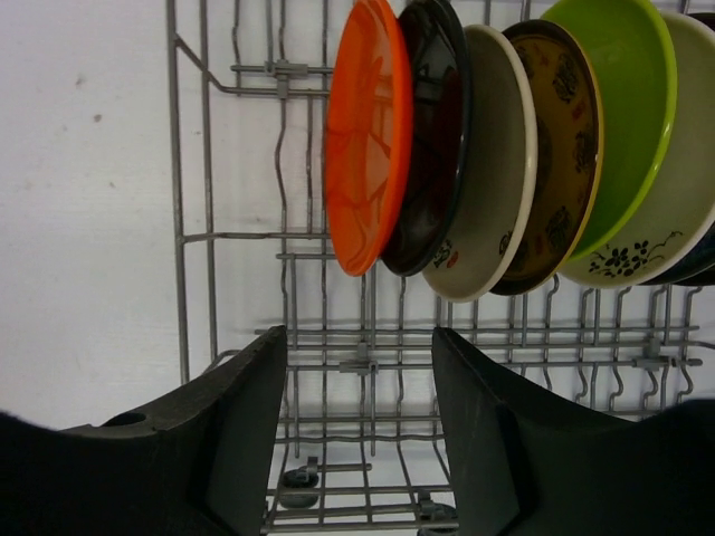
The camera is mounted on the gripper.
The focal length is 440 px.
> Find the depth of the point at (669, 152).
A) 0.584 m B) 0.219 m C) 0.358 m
B)
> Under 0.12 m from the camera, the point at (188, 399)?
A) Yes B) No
A)
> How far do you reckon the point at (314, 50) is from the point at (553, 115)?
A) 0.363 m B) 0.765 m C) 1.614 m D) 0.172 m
D)
